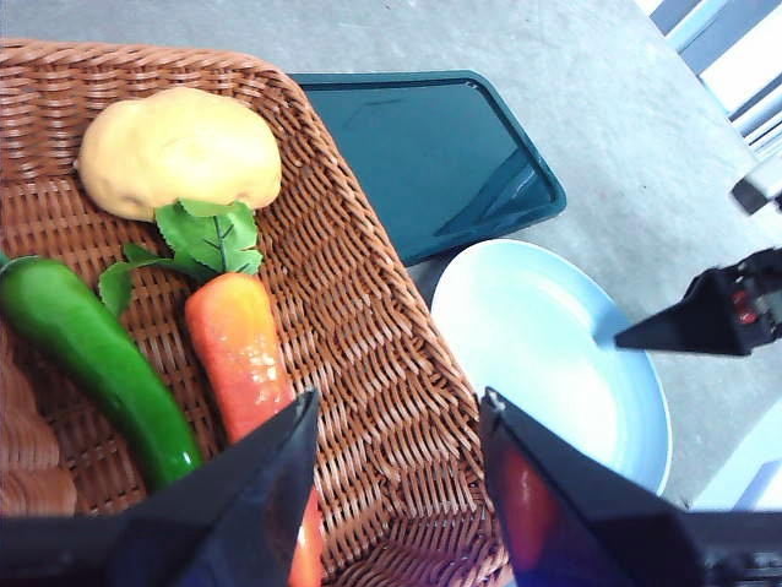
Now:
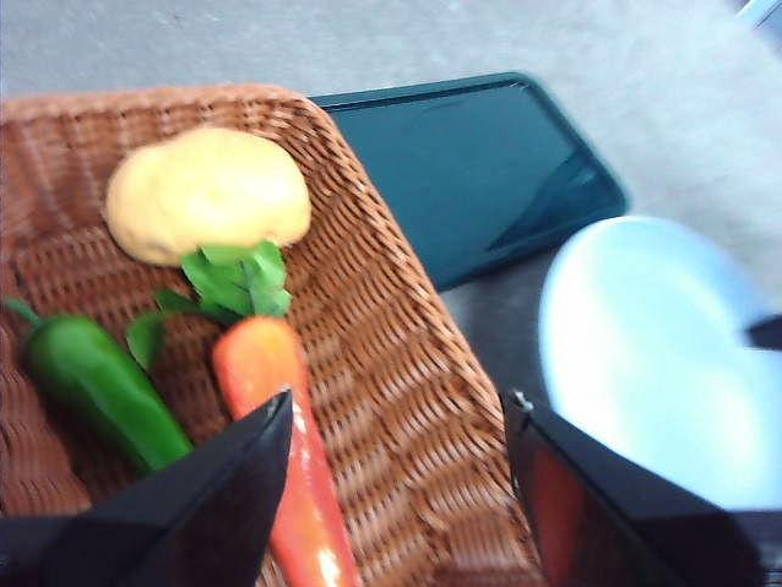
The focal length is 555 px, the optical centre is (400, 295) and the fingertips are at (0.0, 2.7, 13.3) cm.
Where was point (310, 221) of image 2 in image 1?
[280, 188]
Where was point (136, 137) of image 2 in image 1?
[109, 91]
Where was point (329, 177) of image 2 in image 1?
[299, 147]
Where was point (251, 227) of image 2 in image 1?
[228, 186]
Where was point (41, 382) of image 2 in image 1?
[11, 322]
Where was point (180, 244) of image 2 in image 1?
[157, 197]
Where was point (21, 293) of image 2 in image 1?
out of view
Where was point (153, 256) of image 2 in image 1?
[125, 209]
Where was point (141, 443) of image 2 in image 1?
[118, 385]
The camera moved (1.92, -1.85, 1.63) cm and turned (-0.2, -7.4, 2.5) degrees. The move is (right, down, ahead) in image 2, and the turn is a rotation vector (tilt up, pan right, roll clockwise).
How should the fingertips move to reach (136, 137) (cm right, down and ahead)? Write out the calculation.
In image 1: (109, 91)
Lens distortion: small
Without the rotation = (109, 91) rotated by (0.2, 7.4, -2.5) degrees = (187, 111)
Disparity in x = 187 - 136 = 51 px
Pixels from centre = 187 - 400 = -213 px
Depth = (focal length · move right - pixels from centre · move ahead) / disparity = (555 · 1.92 - (-213) · 1.63) / 51 = (1065.6 - (-347.19)) / 51 = 1412.79 / 51 = 27.7 cm
Right of the camera ≈ -13.1 cm
Down from the camera ≈ -7.8 cm
Offset = (right, down, depth) - fingertips = (-13.1, -7.8, 27.7) - (0.0, 2.7, 13.3) = (-13.1, -10.5, 14.4) cm
Is that point where the fingertips would close? no
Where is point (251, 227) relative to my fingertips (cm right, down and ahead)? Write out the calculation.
In image 1: (228, 186)
Lens distortion: small
Without the rotation = (228, 186) rotated by (0.2, 7.4, -2.5) degrees = (299, 193)
Disparity in x = 299 - 251 = 48 px
Pixels from centre = 299 - 400 = -101 px
Depth = (focal length · move right - pixels from centre · move ahead) / disparity = (555 · 1.92 - (-101) · 1.63) / 48 = (1065.6 - (-164.63)) / 48 = 1230.23 / 48 = 25.6 cm
Right of the camera = (x - centre x) · depth / focal length = (251 - 400) · 25.6 / 555 = -6.9 cm
Down from the camera = (y - centre y) · depth / focal length = (227 - 295) · 25.6 / 555 = -3.1 cm
Offset = (right, down, depth) - fingertips = (-6.9, -3.1, 25.6) - (0.0, 2.7, 13.3) = (-6.9, -5.8, 12.3) cm
Is that point where the fingertips would close? no
